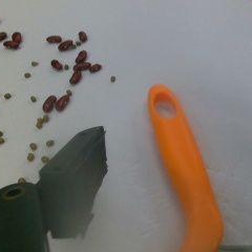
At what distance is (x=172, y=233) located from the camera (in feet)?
0.41

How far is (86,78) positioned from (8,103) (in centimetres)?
6.4

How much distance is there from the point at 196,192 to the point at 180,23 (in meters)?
0.18

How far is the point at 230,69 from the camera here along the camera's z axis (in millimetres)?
189

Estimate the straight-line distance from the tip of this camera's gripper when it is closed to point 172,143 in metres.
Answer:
0.04

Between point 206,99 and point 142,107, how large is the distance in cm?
5.2

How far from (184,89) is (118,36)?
0.10m

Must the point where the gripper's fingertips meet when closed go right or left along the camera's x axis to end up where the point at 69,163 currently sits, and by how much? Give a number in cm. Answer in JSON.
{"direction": "left", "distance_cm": 4.4}

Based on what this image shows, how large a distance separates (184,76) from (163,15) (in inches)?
3.87

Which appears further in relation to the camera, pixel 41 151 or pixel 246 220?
pixel 41 151

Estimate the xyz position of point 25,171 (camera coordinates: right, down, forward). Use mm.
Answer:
(-65, 30, 162)

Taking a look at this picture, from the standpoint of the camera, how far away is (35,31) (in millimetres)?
259

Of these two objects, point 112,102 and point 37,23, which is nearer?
point 112,102

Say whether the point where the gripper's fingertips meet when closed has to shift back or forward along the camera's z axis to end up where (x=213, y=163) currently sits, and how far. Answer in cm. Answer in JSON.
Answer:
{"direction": "forward", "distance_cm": 3.5}

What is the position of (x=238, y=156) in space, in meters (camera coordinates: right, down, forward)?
(0.076, 0.020, 0.144)

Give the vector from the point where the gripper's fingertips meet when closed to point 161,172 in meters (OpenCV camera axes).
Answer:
(-0.004, 0.022, 0.037)

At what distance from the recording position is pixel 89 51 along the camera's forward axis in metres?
0.23

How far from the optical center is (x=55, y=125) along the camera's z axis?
0.18m

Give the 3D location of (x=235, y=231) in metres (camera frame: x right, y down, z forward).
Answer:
(0.061, 0.059, 0.118)

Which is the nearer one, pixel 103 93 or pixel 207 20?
pixel 103 93

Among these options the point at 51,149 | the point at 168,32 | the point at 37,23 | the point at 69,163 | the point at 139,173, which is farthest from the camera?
the point at 37,23

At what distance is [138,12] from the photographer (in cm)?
25.8

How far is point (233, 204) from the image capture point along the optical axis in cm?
12.7

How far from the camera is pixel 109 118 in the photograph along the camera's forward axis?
0.18m

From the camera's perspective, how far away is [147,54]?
0.21m

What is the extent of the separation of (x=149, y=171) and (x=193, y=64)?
0.359 feet

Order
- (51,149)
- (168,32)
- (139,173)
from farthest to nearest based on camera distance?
(168,32), (51,149), (139,173)
